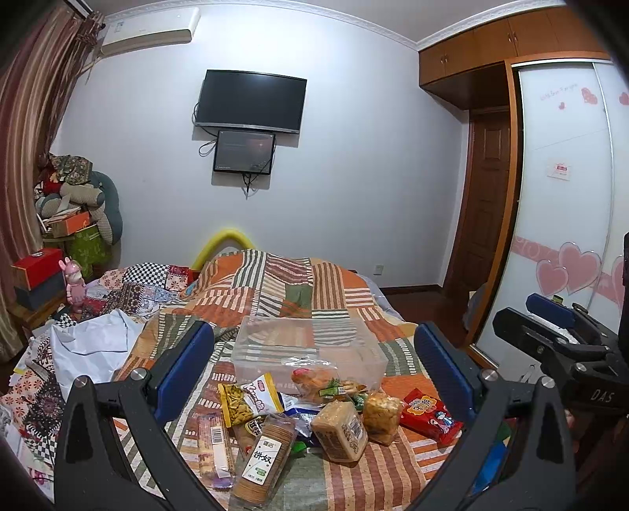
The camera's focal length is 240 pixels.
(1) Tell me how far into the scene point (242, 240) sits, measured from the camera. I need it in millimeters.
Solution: Somewhere near 1673 mm.
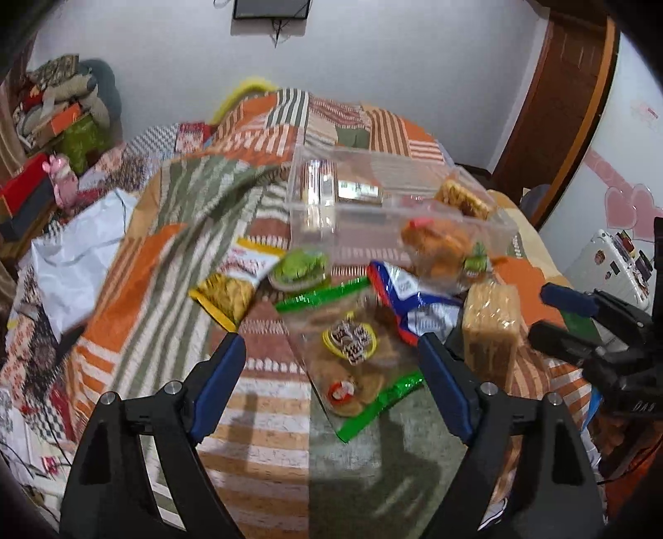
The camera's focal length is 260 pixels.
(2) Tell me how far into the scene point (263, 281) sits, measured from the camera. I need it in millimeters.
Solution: Somewhere near 239 mm.
